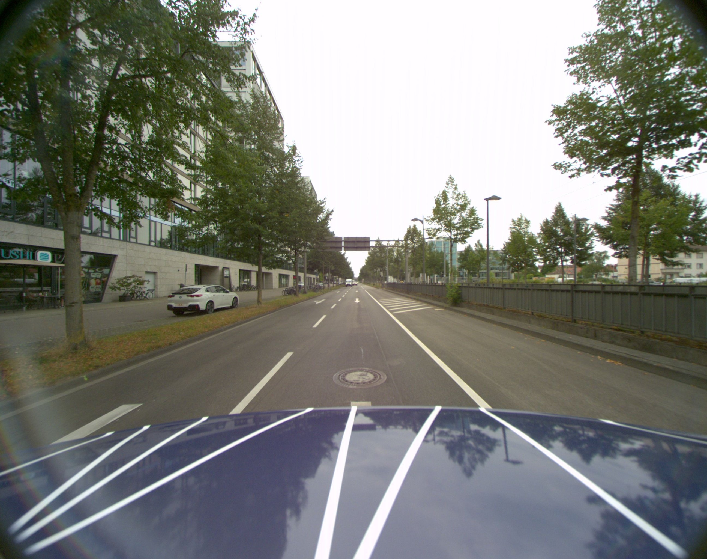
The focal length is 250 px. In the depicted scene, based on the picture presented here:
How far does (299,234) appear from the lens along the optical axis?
1571 centimetres

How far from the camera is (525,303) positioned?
25.4 feet

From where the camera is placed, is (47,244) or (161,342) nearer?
(161,342)

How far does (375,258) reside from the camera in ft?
177

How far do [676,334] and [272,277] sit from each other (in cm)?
5761

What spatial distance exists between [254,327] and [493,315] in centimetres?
908

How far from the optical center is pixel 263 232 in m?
12.2

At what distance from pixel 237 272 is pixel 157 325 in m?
30.6

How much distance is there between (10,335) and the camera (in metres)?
8.59

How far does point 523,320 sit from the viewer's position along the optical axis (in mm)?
7610

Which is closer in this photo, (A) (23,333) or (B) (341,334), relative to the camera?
(B) (341,334)

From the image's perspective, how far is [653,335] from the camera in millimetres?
4394

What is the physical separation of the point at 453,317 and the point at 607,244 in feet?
90.2

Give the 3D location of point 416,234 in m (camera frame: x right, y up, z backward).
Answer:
(6.14, 4.77, -24.73)

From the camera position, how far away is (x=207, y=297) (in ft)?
42.5

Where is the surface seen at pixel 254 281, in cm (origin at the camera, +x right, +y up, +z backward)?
(-1879, 16, -4667)

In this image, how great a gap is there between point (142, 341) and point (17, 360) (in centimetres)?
236

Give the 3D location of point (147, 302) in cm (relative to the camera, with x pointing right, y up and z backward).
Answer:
(-1636, -162, -1964)

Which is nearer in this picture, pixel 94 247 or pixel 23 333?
pixel 23 333

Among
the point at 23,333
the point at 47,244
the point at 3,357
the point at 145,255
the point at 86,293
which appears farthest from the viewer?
the point at 145,255

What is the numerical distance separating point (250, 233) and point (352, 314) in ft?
23.5

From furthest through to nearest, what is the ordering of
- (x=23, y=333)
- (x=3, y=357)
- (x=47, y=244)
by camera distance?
(x=47, y=244) → (x=23, y=333) → (x=3, y=357)

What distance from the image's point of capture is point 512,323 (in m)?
8.07
